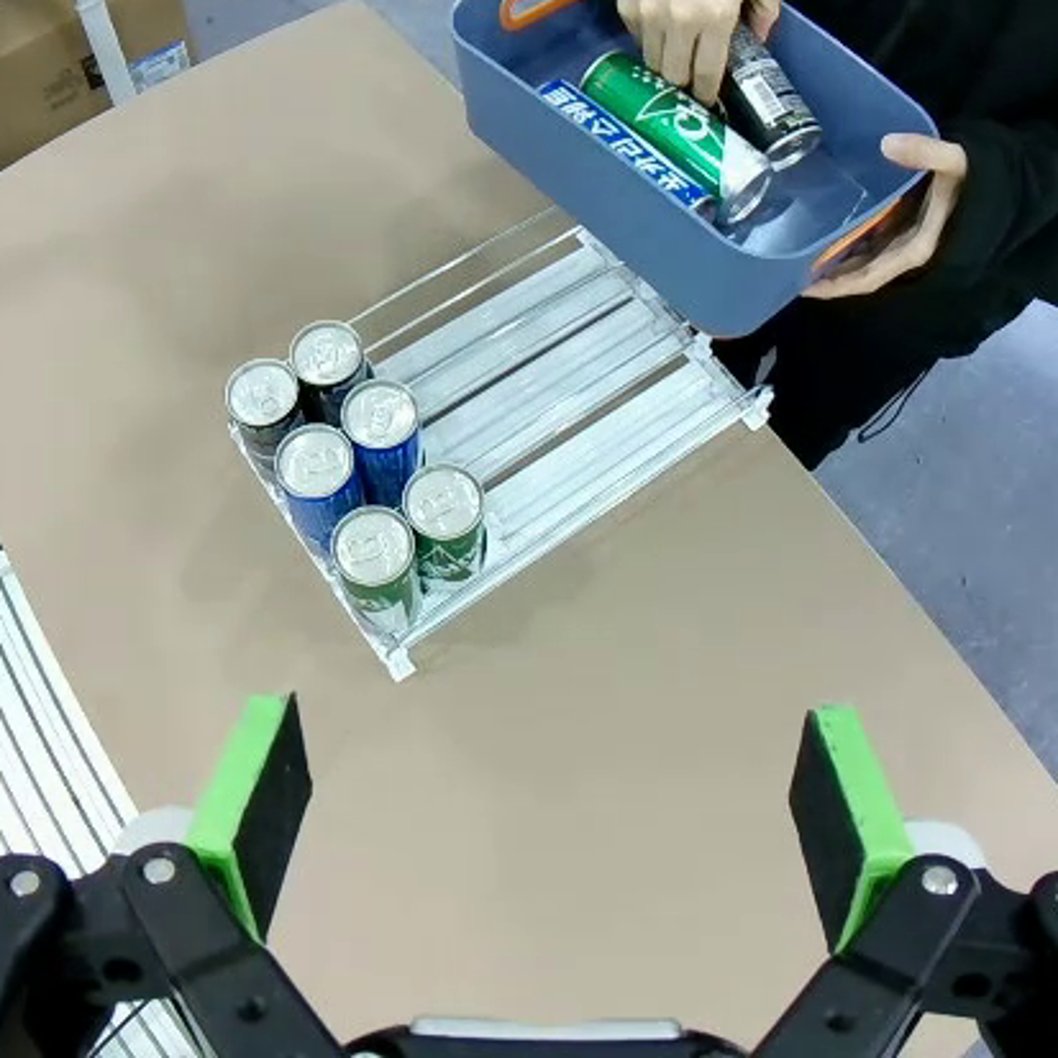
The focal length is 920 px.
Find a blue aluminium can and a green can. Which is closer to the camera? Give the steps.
Blue aluminium can: pixel (377, 411), depth: about 59.7 cm
Green can: pixel (692, 137), depth: about 53.5 cm
Depths: 53.5 < 59.7
Closer to the camera: green can
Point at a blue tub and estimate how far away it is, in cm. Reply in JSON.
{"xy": [526, 32], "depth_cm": 58.6}
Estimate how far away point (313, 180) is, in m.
0.847
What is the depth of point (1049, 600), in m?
1.707
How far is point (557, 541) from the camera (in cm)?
71.4
